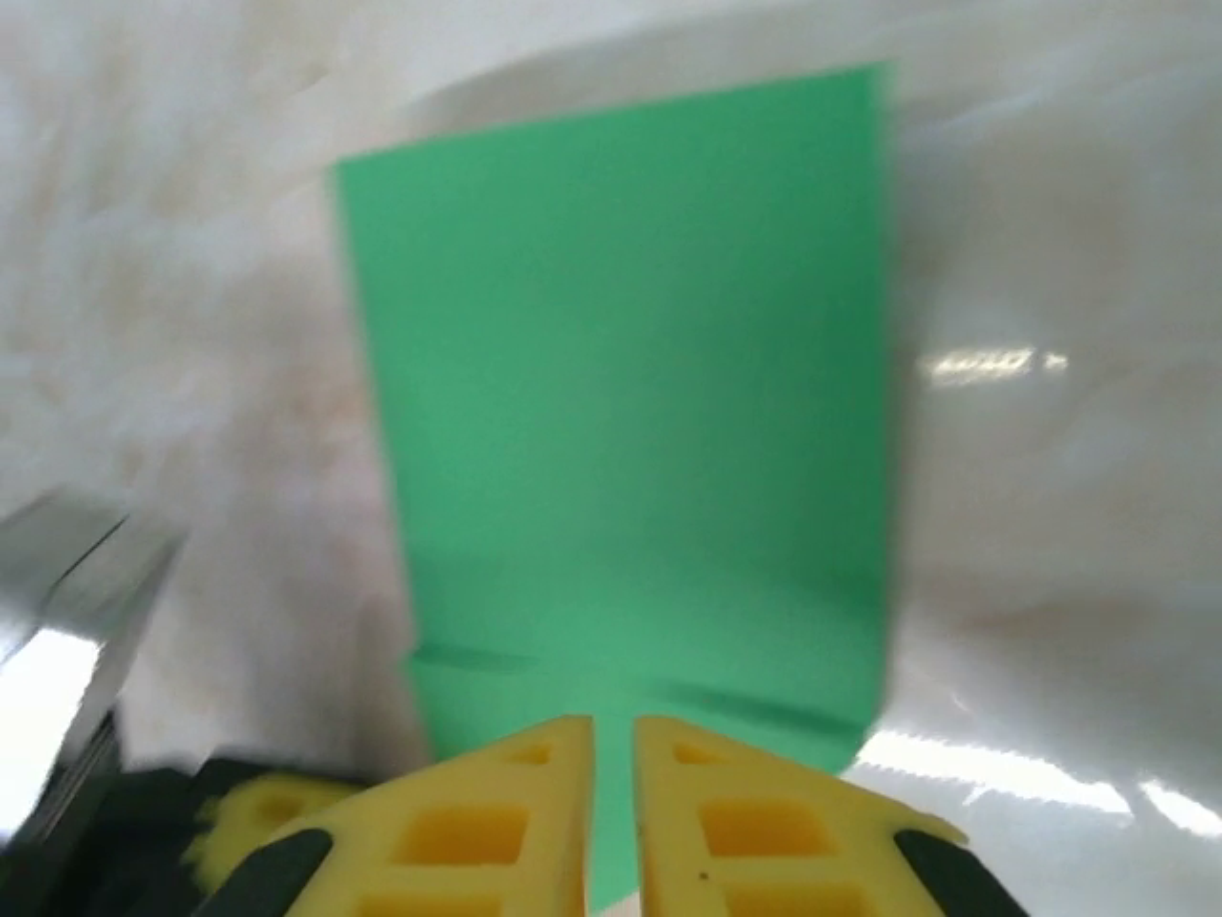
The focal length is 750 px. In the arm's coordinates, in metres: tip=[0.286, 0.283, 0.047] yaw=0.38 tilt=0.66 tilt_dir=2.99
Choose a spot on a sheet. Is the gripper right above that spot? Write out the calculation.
Sheet: pixel (631, 383)
Where the gripper would land: (745, 652)
Error right in the picture ≈ -0.018 m
Error up in the picture ≈ 0.045 m
Picture right, in the arm's axes = (cos(yaw), sin(yaw)) = (cos(0.38), sin(0.38)) = (0.929, 0.371)
Picture up, in the arm's axes = (-sin(yaw), cos(yaw)) = (-0.371, 0.929)
Move = error right × picture right + error up × picture up = -0.018 × (0.929, 0.371) + 0.045 × (-0.371, 0.929) = (-0.033, 0.035) m
Target = tip + move = (0.286, 0.283) + (-0.033, 0.035) = (0.253, 0.318) m
Distance to move = √((-0.033)² + 0.035²) = 0.048 m
Lined up (within 0.02 m)? 0.048 ≥ 0.02, so no
